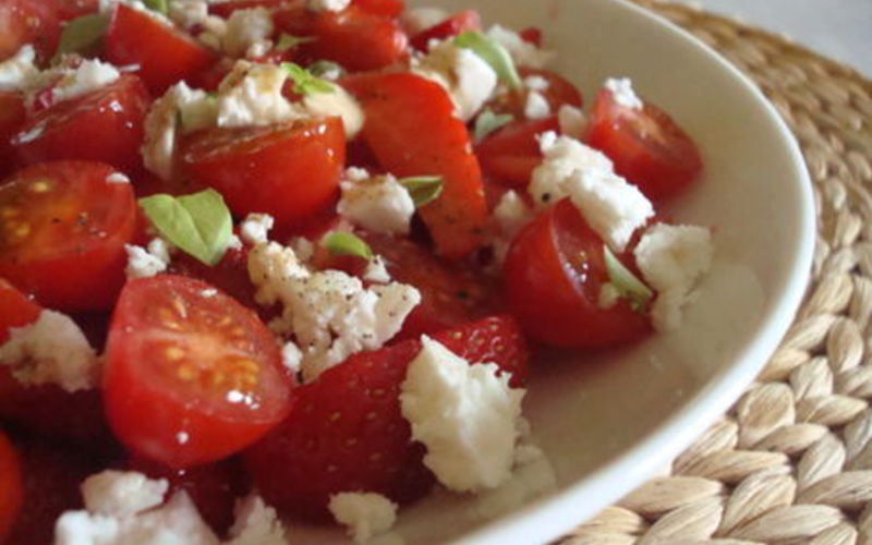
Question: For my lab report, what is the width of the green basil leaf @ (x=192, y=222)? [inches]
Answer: roughly 0.4 inches

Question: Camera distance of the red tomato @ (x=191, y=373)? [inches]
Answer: roughly 8.1 inches

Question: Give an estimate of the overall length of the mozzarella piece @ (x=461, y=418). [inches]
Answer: roughly 0.8 inches

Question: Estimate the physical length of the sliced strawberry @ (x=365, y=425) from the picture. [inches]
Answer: roughly 1.5 inches

